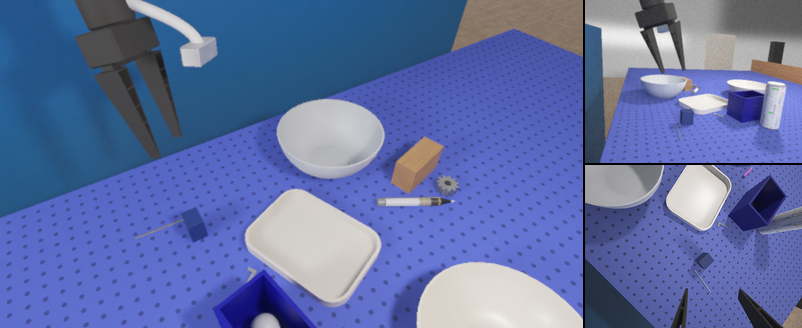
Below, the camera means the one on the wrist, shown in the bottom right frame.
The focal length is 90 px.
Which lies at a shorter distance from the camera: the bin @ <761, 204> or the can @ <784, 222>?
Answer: Closer: the can
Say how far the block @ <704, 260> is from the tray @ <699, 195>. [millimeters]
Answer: Looks like 187 millimeters.
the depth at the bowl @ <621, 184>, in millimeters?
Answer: The bowl @ <621, 184> sits about 220 millimeters away.
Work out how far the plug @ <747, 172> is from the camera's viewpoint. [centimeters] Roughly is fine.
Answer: 31 centimeters from the camera.
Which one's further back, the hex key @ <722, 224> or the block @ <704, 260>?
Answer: Looks like the hex key.
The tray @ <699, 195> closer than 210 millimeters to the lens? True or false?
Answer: False
